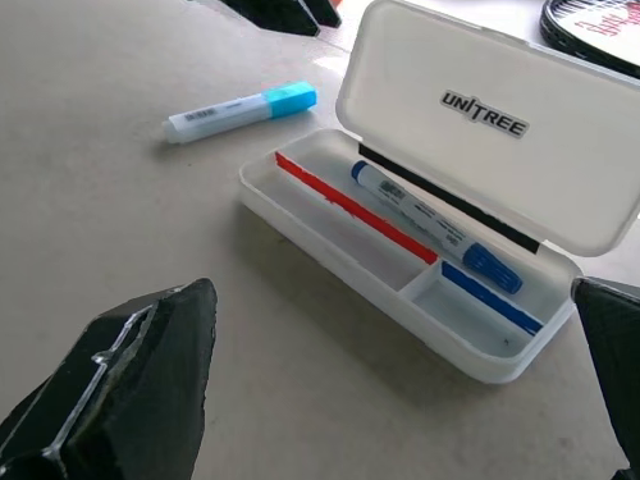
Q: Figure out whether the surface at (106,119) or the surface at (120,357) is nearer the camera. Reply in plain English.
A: The surface at (120,357) and the surface at (106,119) differ in depth, and the closer of them is the surface at (120,357).
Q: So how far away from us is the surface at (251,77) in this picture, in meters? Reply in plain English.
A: From the lens, the surface at (251,77) is about 0.431 metres away.
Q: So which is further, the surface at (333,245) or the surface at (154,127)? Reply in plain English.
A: Between the surface at (333,245) and the surface at (154,127), the greater distance from the camera belongs to the surface at (154,127).
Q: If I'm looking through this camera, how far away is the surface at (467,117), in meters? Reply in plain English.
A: The distance between the lens and the surface at (467,117) is 0.288 metres.
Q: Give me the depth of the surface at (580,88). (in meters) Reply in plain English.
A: The surface at (580,88) sits 0.249 metres from the camera.
